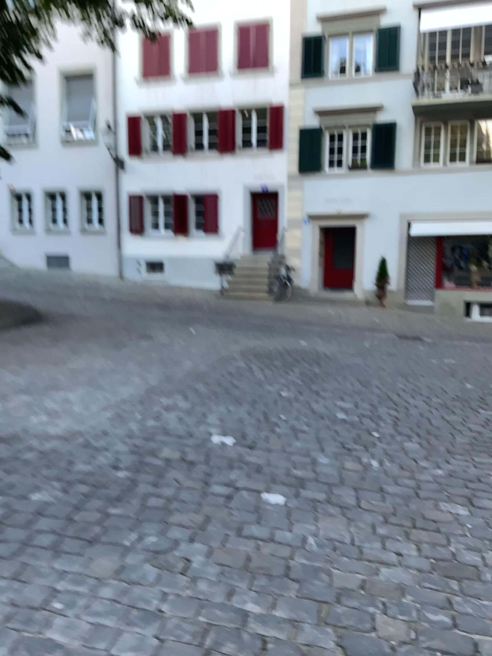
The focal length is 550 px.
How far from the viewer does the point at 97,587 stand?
2045 millimetres

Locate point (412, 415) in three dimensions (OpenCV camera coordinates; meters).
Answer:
(1.43, 0.80, 4.68)

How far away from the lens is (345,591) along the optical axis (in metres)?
2.13

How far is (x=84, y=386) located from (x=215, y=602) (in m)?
3.20

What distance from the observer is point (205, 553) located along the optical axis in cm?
232

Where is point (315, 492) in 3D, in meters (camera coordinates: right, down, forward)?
(0.38, 0.94, 3.01)

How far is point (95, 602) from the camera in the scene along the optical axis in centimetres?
196

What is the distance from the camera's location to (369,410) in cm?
478

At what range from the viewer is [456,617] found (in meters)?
2.01

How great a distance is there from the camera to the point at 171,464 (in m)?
3.29

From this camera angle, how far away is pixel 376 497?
300 cm

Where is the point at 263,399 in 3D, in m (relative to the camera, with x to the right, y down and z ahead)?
(0.17, 0.71, 4.95)

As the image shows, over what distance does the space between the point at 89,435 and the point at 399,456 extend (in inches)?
81.4

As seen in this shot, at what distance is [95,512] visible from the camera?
2.62 meters

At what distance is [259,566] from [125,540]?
0.59 meters

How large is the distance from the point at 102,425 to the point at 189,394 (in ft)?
3.73

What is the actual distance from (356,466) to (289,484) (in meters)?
0.56
